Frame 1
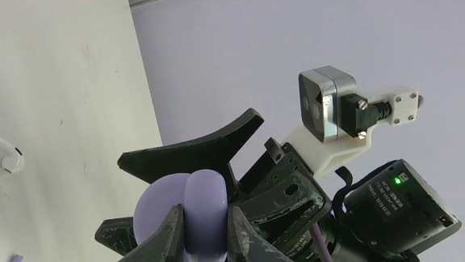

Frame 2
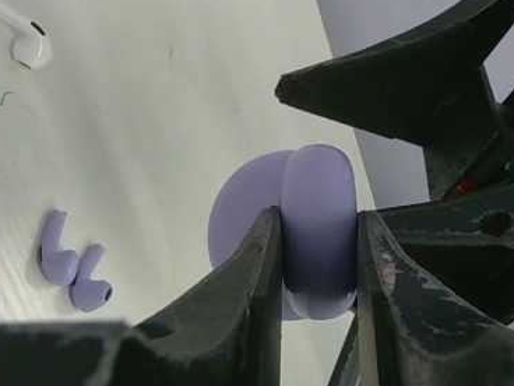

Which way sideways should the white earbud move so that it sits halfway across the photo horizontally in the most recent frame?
right
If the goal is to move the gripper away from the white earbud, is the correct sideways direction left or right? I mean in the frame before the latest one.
right
